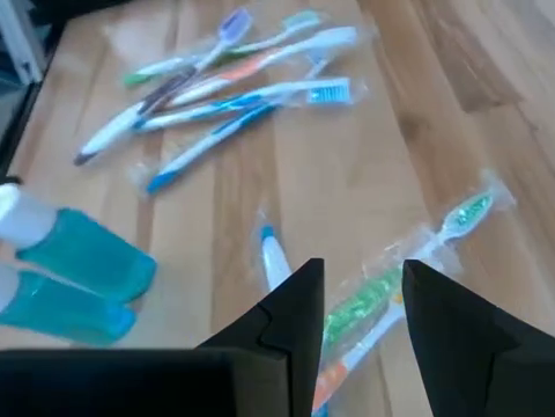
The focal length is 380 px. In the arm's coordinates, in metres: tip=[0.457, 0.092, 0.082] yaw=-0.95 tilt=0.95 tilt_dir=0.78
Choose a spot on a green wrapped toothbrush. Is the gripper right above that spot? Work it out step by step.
Green wrapped toothbrush: pixel (357, 304)
Going straight down, the gripper lands at: (389, 346)
Gap right in the image ≈ -0.015 m
Gap up in the image ≈ 0.022 m
Image right, in the arm's axes = (cos(yaw), sin(yaw)) = (cos(-0.95), sin(-0.95)) = (0.582, -0.813)
Image up, in the arm's axes = (-sin(yaw), cos(yaw)) = (0.813, 0.582)
Move = gap right × image right + gap up × image up = -0.015 × (0.582, -0.813) + 0.022 × (0.813, 0.582) = (0.009, 0.025) m
New position = tip + move = (0.457, 0.092) + (0.009, 0.025) = (0.466, 0.117) m
Length of the move = √(0.009² + 0.025²) = 0.027 m
Lined up (within 0.02 m)? 0.027 ≥ 0.02, so no
